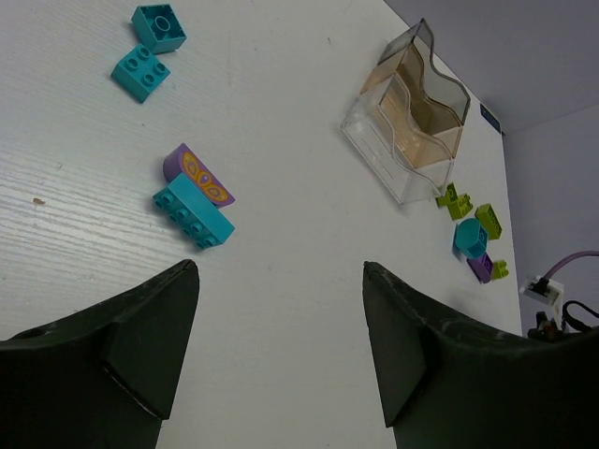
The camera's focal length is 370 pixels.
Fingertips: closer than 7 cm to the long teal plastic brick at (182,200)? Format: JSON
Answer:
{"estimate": false}
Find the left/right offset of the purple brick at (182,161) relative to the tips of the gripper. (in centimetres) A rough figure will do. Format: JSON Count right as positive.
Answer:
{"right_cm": -8}
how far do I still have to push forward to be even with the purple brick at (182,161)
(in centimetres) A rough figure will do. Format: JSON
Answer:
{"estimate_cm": 14}
